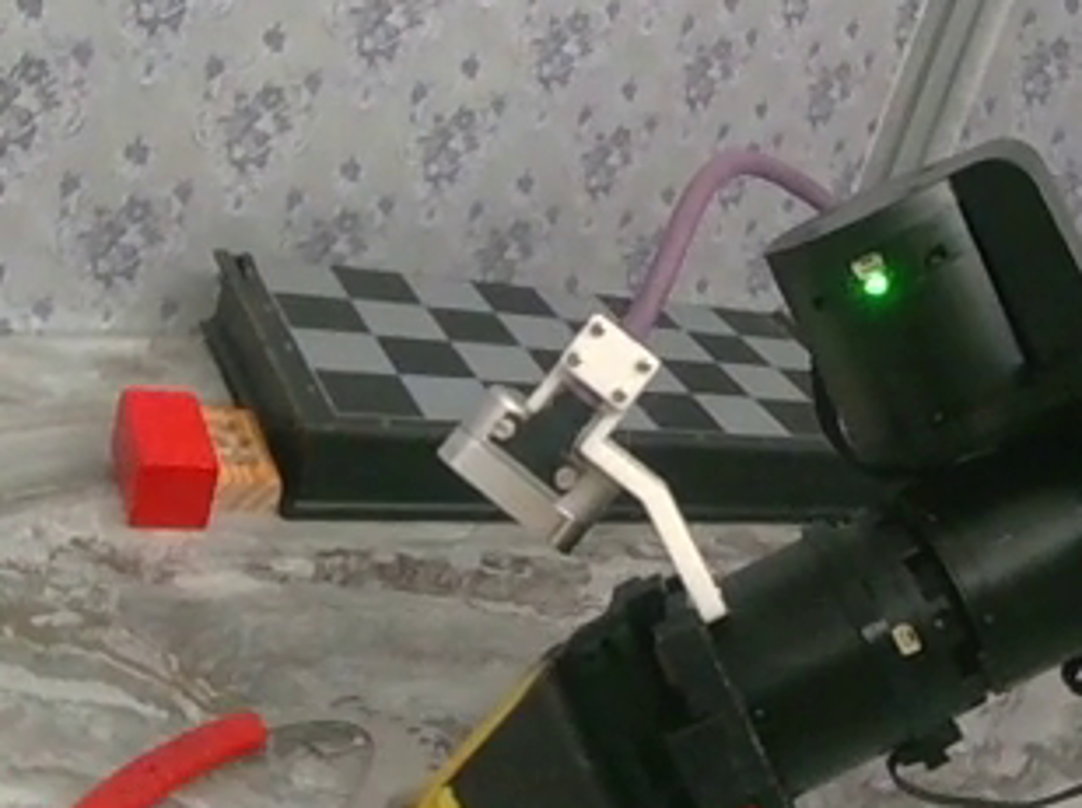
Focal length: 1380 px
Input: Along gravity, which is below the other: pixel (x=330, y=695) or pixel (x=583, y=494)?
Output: Pixel (x=330, y=695).
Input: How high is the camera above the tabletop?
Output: 30.7 centimeters.
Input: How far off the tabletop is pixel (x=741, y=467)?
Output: 2.8 centimeters.
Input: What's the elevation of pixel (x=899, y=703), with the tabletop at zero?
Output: 13.6 centimeters.
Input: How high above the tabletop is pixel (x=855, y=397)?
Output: 19.6 centimeters.
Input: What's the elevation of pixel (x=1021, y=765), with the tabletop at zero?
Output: 0.0 centimeters.
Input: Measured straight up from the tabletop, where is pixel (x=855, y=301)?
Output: 21.8 centimeters.
